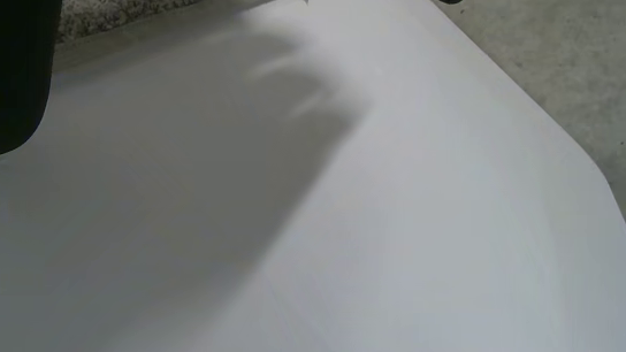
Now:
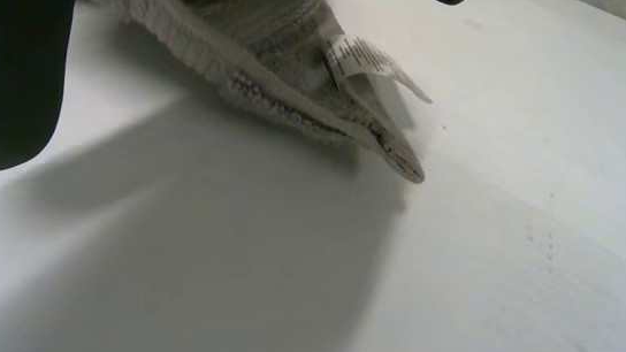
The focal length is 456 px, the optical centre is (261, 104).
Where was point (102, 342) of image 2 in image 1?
out of view
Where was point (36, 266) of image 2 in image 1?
out of view
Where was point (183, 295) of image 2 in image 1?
out of view
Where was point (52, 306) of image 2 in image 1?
out of view
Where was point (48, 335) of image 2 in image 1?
out of view
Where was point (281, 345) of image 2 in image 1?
out of view
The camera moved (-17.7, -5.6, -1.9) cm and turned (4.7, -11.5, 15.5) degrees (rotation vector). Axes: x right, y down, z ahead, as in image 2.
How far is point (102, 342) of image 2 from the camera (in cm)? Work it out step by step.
Same point in image 1: out of view, so can't triangulate
Depth ≈ 18.9 cm
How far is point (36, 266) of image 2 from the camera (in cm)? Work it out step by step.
Same point in image 1: out of view, so can't triangulate
Depth ≈ 20.5 cm
